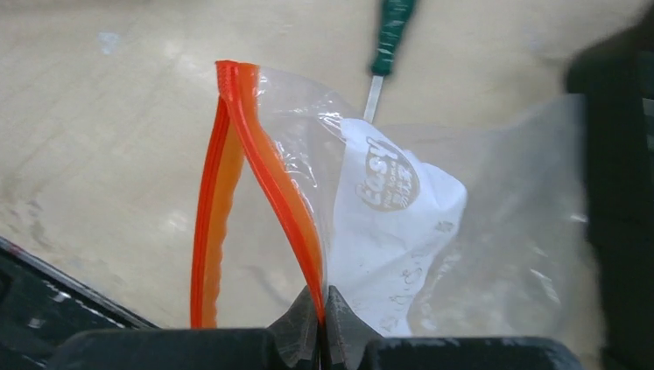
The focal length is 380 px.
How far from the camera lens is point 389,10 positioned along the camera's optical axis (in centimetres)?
27.5

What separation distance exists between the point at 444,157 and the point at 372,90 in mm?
78

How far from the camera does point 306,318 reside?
98 mm

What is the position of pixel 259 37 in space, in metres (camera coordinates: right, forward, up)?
(-0.052, 0.295, 0.113)

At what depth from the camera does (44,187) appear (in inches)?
11.81

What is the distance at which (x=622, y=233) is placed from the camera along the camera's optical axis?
0.257m

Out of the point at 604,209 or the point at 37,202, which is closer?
the point at 604,209

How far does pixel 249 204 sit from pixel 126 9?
17.5 centimetres

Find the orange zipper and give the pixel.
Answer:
(275, 181)

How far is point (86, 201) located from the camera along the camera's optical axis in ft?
0.989

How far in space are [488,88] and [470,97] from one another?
0.016m

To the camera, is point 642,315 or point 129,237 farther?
point 129,237

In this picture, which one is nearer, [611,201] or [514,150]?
[611,201]

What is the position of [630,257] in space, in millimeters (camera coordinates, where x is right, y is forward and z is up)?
(203, 249, -49)

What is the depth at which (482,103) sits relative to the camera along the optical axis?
11.89 inches

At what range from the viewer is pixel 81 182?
300 mm

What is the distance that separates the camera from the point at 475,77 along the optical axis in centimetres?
30.0

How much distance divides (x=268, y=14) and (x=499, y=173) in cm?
22.0
